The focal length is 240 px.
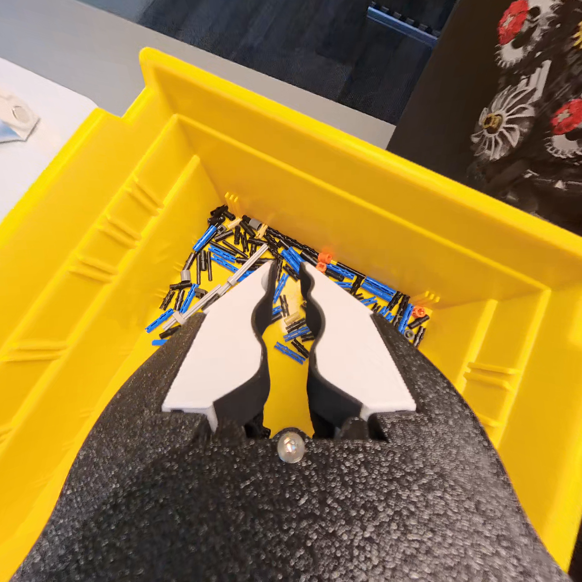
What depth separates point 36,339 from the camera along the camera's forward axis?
0.117 m

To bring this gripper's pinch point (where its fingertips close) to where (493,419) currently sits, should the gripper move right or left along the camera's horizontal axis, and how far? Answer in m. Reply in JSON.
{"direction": "right", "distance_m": 0.084}

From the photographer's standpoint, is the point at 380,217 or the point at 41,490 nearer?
the point at 380,217

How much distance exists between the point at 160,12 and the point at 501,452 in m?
1.838

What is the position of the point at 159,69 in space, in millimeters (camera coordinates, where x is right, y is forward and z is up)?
(-57, 106, 96)

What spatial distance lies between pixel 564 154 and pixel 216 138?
0.157m

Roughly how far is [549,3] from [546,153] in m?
0.050

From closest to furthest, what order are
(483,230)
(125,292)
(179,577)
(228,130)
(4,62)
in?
(179,577), (483,230), (228,130), (125,292), (4,62)

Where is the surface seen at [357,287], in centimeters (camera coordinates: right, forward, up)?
(4.9, 18.1, 0.2)

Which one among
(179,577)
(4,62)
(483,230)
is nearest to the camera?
(179,577)

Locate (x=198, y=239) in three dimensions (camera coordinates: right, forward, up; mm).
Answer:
(-72, 189, 40)

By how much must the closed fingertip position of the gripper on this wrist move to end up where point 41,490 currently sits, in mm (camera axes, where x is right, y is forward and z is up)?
(-164, 7, -145)

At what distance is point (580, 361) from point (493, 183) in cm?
9.5

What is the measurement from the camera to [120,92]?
0.732 feet

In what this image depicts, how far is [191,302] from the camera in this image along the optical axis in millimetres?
187

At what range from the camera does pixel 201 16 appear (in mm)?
1123

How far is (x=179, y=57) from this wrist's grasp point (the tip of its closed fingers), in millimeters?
242

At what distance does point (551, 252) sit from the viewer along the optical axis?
0.092 metres

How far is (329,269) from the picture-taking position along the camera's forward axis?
18.6 cm

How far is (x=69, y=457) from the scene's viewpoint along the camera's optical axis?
0.167 metres

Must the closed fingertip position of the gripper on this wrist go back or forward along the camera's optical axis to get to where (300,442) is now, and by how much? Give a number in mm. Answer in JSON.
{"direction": "back", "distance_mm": 100}

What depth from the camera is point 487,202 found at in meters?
0.091

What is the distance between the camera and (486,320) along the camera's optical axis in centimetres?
13.2

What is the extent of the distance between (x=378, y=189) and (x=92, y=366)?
19.2 cm

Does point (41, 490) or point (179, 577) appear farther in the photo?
point (41, 490)

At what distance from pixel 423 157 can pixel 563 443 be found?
156 mm
